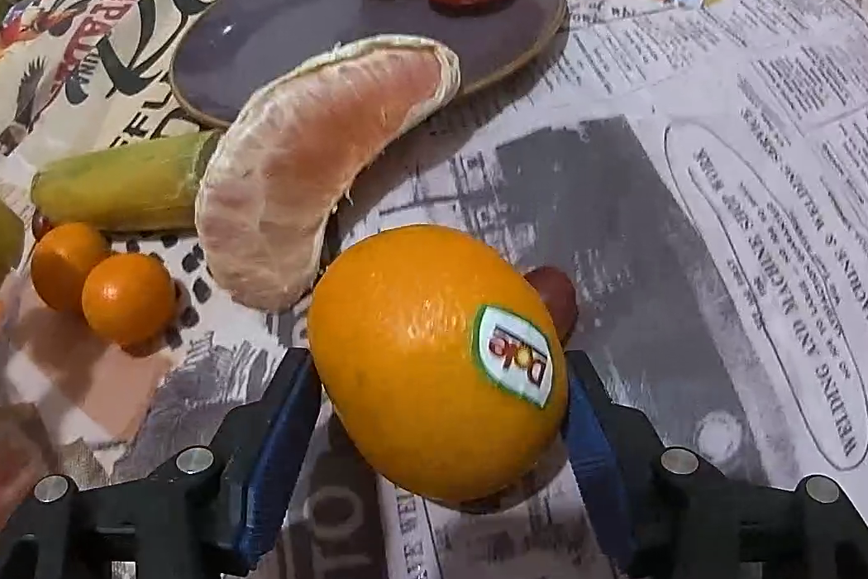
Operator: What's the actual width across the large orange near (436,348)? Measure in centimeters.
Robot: 4.5 centimeters
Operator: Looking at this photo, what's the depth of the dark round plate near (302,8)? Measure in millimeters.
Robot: 260 millimeters
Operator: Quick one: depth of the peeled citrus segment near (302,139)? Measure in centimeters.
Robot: 15.0 centimeters
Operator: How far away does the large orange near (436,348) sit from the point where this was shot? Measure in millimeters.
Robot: 86 millimeters
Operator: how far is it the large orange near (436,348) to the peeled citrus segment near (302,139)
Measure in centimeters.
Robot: 9.0 centimeters
